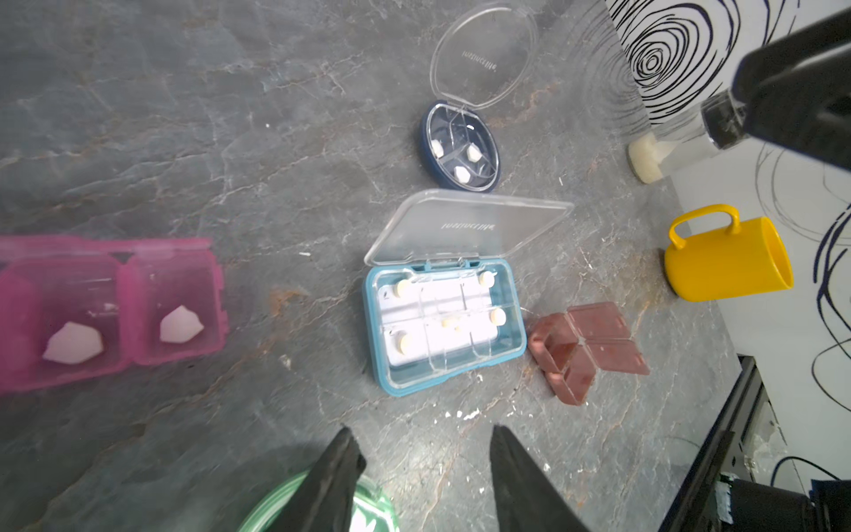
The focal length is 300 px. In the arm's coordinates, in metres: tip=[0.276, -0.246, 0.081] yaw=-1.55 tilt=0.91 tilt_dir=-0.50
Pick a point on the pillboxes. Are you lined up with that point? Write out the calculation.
Pillboxes: pixel (373, 331)
Going straight down, the gripper lands at: (345, 409)
Error right in the image: about 0.006 m
Error up in the image: about 0.037 m
Image right, in the arm's axes = (cos(yaw), sin(yaw)) = (cos(-1.55), sin(-1.55)) = (0.021, -1.000)
Image up, in the arm's axes = (-sin(yaw), cos(yaw)) = (1.000, 0.021)
Move = error right * image right + error up * image up = 0.006 * (0.021, -1.000) + 0.037 * (1.000, 0.021) = (0.037, -0.005) m
Target = tip + move = (0.276, -0.246) + (0.037, -0.005) = (0.313, -0.251) m
Length of the move = sqrt(0.037^2 + (-0.005)^2) = 0.037 m
Lined up (within 0.02 m)? 0.037 >= 0.02, so no
